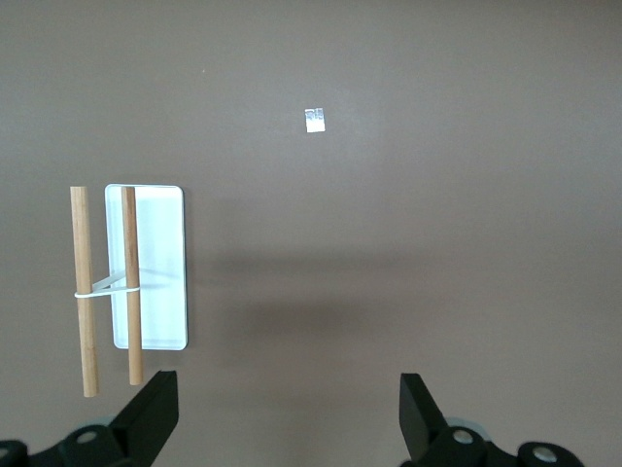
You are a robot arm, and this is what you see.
**Is the small white tray near (159, 263) still farther away than 20 cm along the line the tool tip is pointing?**
yes

**With respect to the gripper, is the small white tray near (159, 263) located on the left or on the right?**
Should be left.

